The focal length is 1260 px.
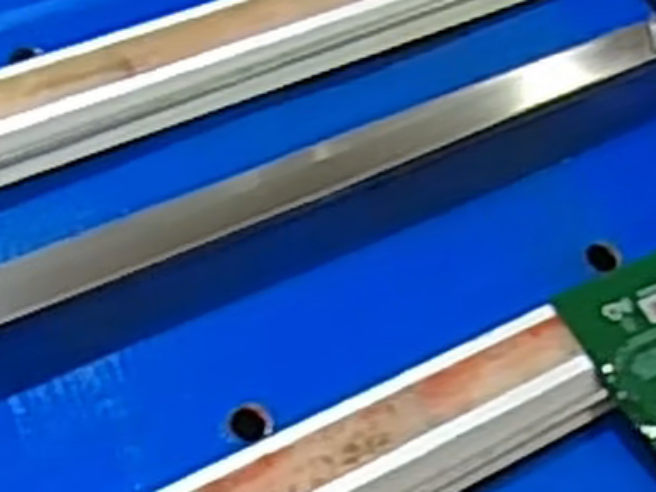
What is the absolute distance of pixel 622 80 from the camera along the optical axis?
70.0 cm

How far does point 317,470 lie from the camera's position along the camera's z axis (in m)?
0.514

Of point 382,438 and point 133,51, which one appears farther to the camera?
point 133,51

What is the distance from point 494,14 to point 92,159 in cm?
24.5

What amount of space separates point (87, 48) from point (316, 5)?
12.2cm

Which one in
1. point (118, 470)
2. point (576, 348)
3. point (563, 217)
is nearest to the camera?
point (118, 470)

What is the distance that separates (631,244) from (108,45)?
276mm

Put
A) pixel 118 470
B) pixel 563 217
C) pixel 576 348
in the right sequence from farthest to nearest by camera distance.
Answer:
pixel 563 217
pixel 576 348
pixel 118 470

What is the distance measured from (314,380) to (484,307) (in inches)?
3.78

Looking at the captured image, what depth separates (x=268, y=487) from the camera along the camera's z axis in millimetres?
506

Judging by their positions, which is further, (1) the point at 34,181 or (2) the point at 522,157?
(2) the point at 522,157

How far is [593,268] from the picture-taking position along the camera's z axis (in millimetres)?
628

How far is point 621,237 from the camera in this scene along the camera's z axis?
0.640 meters

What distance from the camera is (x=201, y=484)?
50.2 cm

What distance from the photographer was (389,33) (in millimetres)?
657

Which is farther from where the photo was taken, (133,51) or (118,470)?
(133,51)

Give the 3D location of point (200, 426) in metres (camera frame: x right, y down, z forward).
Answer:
(-0.055, 0.078, 0.538)

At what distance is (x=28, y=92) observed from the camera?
59.0cm

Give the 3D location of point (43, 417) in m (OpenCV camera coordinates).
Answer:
(-0.119, 0.072, 0.522)

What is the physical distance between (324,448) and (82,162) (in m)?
0.186

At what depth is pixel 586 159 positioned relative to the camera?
0.677m

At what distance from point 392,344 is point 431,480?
0.077 m

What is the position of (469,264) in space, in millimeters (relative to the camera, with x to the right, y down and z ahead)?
(69, 9, 620)
